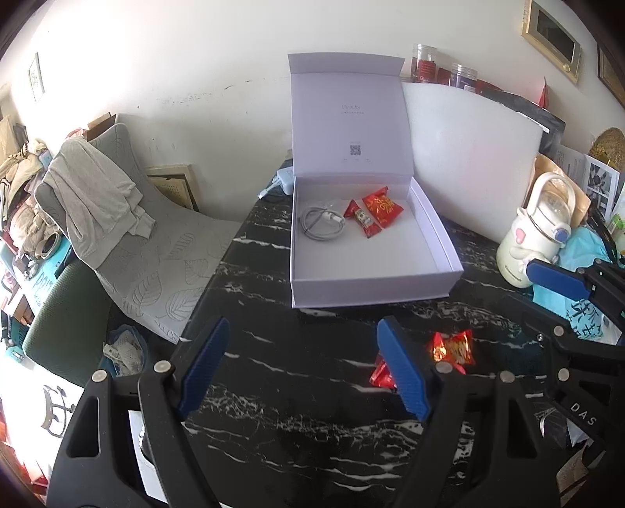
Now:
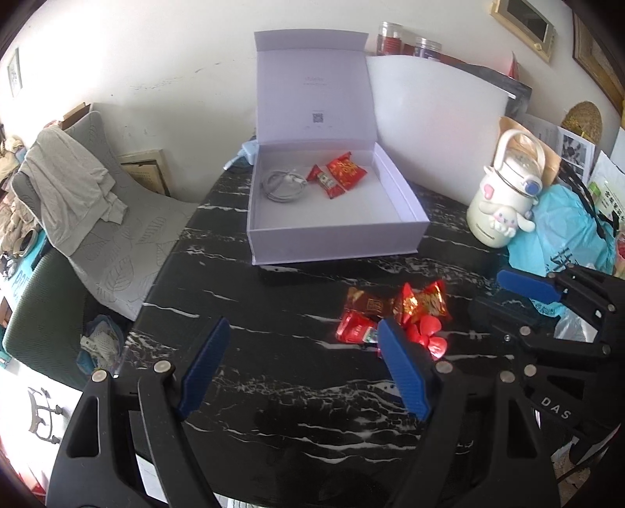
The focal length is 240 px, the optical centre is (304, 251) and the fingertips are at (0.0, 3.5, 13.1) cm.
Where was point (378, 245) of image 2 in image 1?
[413, 291]
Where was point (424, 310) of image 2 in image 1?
[452, 359]
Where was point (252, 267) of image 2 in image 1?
[291, 309]
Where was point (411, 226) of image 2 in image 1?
[447, 275]
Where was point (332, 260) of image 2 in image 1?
[368, 305]
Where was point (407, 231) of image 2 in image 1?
[442, 279]
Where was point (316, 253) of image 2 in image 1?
[354, 298]
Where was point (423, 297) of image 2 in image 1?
[452, 346]
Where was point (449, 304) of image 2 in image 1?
[474, 350]
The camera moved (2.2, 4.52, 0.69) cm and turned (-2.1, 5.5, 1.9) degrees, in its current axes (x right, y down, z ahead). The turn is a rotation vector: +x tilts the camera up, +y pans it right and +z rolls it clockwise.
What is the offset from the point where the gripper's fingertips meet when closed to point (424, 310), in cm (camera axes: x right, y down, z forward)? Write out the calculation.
In image 1: (452, 359)
Lens distortion: too large to triangulate
Estimated depth ≈ 22.3 cm
Right of the camera ≈ 12.5 cm
Down from the camera ≈ 6.2 cm
From the fingertips = (right, down, depth) − fingertips = (12.5, 6.2, 22.3) − (0.0, 3.5, 13.1) = (12.5, 2.7, 9.2) cm
Between the fingers? no
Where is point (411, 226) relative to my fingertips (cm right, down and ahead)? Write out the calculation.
In image 1: (447, 275)
Lens distortion: too large to triangulate
Estimated depth ≈ 27.0 cm
Right of the camera ≈ 13.0 cm
Down from the camera ≈ -3.0 cm
From the fingertips = (right, down, depth) − fingertips = (13.0, -3.0, 27.0) − (0.0, 3.5, 13.1) = (13.0, -6.5, 13.9) cm
Between the fingers? no
